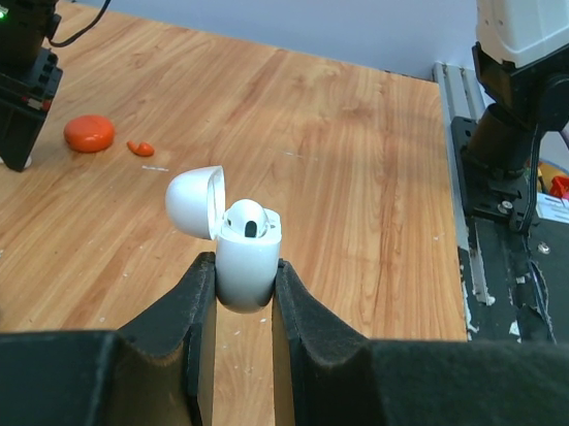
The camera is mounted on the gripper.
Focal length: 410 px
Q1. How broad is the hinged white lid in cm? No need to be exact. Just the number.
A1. 2

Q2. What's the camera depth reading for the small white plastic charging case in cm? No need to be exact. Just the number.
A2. 12

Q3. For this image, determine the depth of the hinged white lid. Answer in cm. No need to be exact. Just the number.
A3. 12

